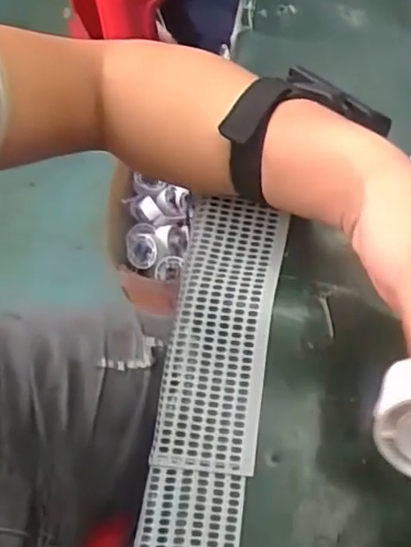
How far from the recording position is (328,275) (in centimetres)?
36.6

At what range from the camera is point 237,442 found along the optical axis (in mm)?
341

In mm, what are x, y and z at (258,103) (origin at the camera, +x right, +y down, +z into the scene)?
(30, -95, 332)

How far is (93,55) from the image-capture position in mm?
384

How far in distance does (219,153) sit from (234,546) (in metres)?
0.212

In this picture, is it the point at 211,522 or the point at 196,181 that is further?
the point at 196,181

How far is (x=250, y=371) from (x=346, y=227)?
10.4cm

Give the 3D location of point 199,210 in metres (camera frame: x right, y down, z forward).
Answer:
(-0.003, -0.041, 0.385)

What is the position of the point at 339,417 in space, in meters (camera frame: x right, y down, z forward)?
(0.076, 0.081, 0.341)

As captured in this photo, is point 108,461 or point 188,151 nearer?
point 188,151

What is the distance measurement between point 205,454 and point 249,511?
37 millimetres

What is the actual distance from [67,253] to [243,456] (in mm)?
1104

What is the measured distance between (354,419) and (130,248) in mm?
701

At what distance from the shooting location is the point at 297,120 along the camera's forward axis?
0.313 meters

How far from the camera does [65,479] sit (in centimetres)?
52.0

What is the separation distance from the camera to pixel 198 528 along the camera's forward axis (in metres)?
0.326

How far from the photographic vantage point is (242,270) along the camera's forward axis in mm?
372

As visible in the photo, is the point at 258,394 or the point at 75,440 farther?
the point at 75,440

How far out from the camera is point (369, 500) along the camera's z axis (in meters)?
0.326

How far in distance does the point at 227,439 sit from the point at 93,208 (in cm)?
104.7

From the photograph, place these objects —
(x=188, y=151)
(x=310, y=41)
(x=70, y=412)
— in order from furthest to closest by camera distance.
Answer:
(x=70, y=412) > (x=310, y=41) > (x=188, y=151)

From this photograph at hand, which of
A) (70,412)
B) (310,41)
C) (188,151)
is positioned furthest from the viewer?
(70,412)

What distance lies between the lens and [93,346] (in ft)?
1.813
